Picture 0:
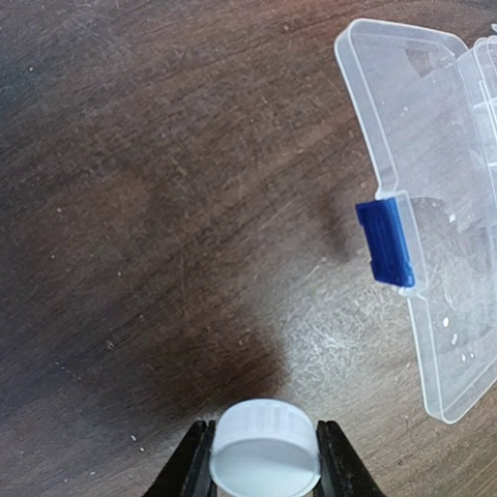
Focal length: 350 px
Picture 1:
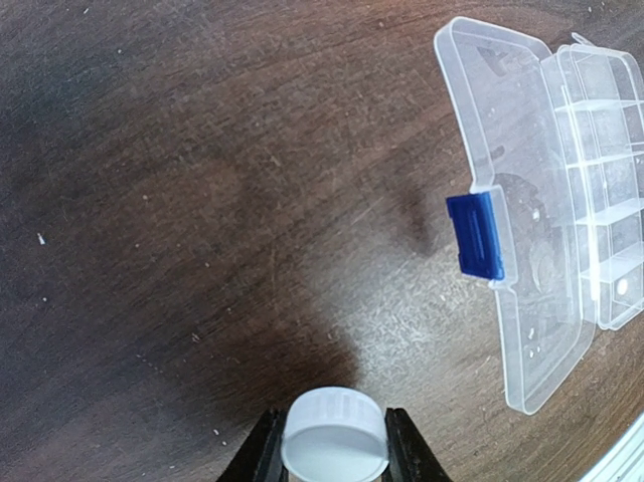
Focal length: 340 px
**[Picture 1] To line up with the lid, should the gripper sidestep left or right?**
Right.

